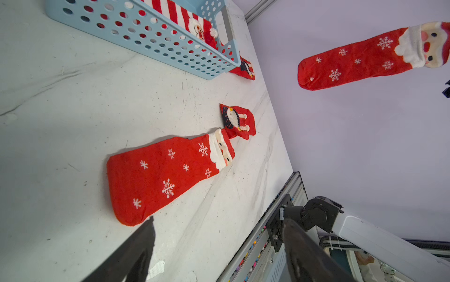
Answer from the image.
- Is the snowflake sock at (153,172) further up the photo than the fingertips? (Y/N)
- Y.
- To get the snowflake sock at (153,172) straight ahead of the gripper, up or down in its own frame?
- Move down.
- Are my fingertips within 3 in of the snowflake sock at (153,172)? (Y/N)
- N.
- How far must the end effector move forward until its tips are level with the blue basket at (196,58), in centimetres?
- 25.1 cm ahead.
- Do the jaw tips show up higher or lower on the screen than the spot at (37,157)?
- The jaw tips are lower in the picture.
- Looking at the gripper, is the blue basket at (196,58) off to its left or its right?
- Hmm, left.
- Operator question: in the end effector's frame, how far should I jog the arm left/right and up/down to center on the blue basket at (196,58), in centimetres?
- You'd move 4.6 cm to the left and 8.1 cm up.
